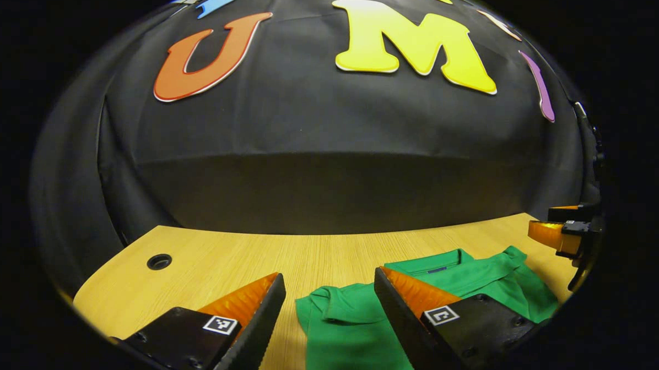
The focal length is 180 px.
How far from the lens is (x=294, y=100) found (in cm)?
24.1

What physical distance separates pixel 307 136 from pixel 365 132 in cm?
8.8

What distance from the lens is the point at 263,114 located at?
0.243 meters

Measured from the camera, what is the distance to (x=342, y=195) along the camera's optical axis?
11.03 inches

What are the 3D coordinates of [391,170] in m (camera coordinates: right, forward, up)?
(0.099, 0.270, 0.026)

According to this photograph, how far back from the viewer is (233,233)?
11.72 inches

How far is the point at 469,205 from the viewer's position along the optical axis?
0.963 feet

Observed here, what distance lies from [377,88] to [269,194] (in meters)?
0.263

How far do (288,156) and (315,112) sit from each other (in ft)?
0.285

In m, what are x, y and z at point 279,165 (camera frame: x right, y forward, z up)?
(-0.078, 0.263, 0.035)

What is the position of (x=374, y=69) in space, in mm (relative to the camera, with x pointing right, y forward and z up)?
(73, 228, 222)

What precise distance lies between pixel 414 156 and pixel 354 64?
20.5 centimetres

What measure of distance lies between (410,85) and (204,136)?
0.373 metres

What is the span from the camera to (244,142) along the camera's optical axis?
0.826 ft

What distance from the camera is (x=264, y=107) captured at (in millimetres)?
241

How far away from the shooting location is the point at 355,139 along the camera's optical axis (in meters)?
0.257

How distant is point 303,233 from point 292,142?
0.179 metres

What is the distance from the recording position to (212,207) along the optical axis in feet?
0.918
